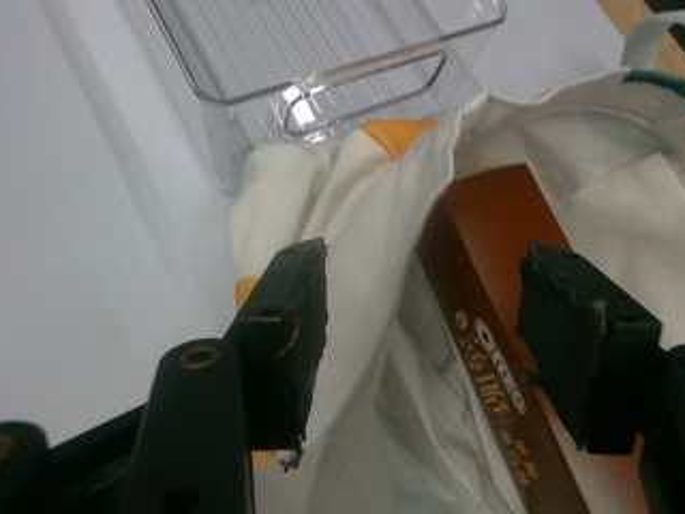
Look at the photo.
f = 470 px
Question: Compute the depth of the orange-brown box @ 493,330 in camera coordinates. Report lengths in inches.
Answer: 7.3

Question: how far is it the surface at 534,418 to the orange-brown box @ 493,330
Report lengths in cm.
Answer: 3.7

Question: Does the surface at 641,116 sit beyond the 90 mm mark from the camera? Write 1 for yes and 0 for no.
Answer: 1

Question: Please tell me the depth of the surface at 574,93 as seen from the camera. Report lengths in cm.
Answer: 17.1

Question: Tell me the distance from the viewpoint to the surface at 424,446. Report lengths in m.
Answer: 0.202

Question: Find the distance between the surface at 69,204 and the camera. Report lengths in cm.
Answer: 23.5

